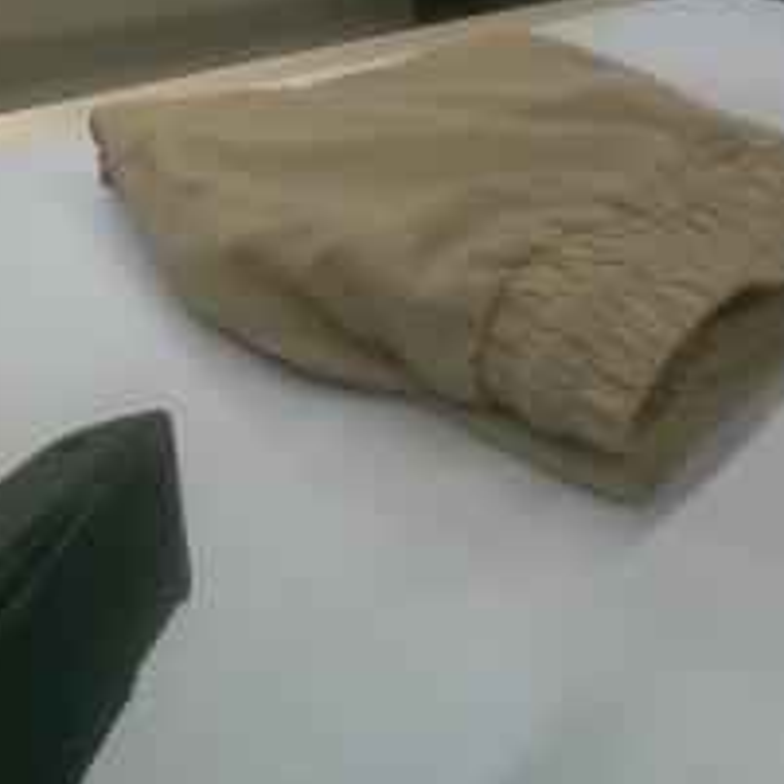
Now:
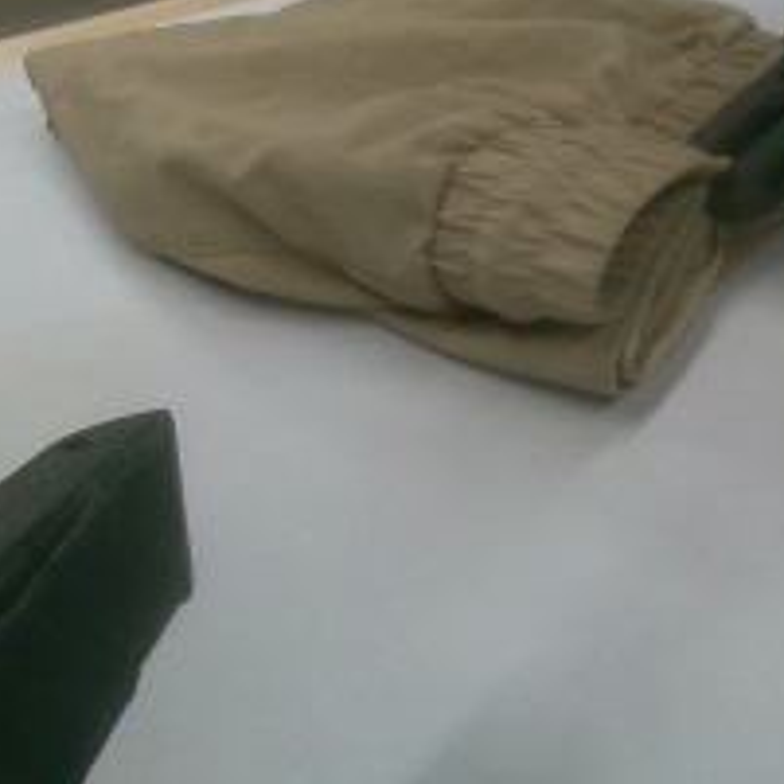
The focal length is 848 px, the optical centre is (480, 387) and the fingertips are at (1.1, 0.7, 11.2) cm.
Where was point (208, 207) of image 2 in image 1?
[271, 292]
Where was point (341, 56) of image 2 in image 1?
[403, 149]
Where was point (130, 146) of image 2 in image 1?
[199, 227]
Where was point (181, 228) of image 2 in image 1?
[243, 309]
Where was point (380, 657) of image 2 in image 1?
[396, 709]
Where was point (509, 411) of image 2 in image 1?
[540, 500]
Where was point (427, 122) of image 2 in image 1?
[485, 227]
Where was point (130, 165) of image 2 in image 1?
[197, 247]
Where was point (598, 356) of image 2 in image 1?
[628, 474]
